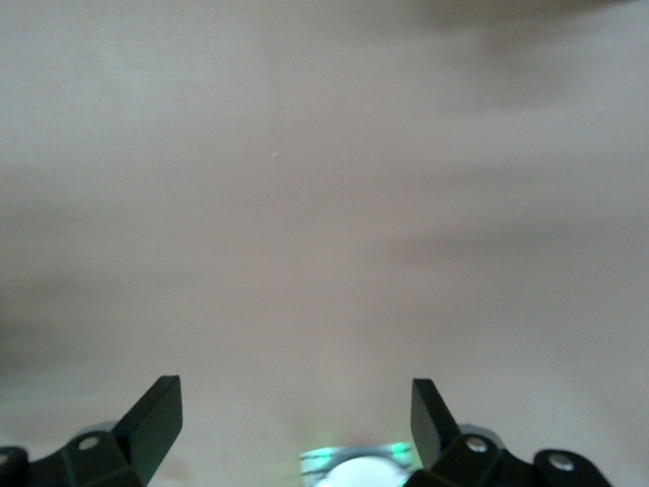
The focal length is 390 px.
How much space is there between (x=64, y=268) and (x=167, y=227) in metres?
0.175

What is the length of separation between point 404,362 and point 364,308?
0.121 metres

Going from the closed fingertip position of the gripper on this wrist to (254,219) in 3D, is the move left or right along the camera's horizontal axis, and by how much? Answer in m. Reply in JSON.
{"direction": "left", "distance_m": 0.093}

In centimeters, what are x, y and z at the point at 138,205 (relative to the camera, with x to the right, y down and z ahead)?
(-26.6, -5.6, 55.0)

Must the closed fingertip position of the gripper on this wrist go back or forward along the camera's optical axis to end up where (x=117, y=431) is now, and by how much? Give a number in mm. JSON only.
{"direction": "back", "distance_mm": 50}

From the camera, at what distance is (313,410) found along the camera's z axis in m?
0.674

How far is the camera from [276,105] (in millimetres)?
507

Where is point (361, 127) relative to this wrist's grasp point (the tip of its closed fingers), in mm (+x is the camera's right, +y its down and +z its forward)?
(56, -215, 353)

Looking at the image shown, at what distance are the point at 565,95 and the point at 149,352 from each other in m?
0.713

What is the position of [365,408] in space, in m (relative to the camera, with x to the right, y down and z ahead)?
(0.066, 0.281, 0.674)

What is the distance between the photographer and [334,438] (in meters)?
0.696

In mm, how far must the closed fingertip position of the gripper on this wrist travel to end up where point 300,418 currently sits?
570

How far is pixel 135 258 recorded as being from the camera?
0.577 metres

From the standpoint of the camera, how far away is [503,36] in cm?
48.2

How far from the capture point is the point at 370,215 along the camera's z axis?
55.8 centimetres

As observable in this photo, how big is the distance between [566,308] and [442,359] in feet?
0.683

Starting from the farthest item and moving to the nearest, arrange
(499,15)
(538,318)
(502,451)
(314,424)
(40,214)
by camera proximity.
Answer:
(314,424)
(538,318)
(40,214)
(499,15)
(502,451)

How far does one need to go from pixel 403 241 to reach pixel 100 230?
17.20 inches

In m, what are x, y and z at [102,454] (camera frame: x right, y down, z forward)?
(-0.059, 0.055, 0.102)

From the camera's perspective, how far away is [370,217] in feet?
1.833

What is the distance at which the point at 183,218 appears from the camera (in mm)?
557

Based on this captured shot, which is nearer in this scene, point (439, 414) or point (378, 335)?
point (439, 414)

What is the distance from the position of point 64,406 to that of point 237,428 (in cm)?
29.8

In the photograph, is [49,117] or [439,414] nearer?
[439,414]

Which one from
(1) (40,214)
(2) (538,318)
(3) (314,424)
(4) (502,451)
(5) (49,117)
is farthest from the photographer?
(3) (314,424)

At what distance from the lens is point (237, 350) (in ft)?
2.071

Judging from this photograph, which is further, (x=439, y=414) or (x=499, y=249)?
(x=499, y=249)
